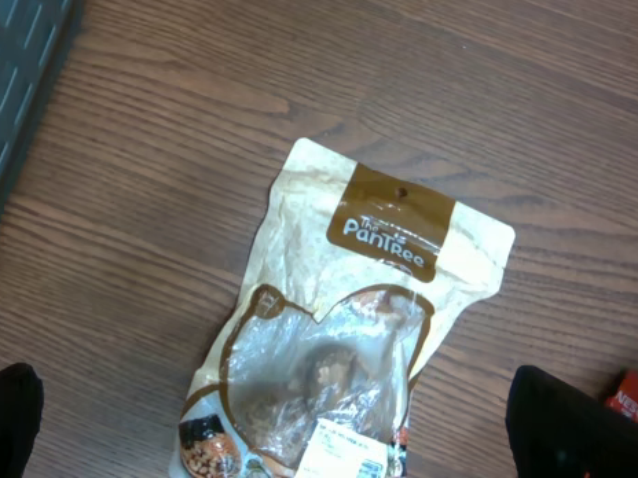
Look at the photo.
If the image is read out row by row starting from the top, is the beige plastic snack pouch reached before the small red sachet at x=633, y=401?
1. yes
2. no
1
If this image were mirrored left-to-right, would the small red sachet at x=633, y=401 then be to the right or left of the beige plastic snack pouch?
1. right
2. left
2
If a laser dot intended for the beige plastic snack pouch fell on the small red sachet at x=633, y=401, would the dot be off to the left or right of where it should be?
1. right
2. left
1
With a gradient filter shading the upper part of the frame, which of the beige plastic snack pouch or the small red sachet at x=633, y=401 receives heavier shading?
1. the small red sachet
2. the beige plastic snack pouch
2
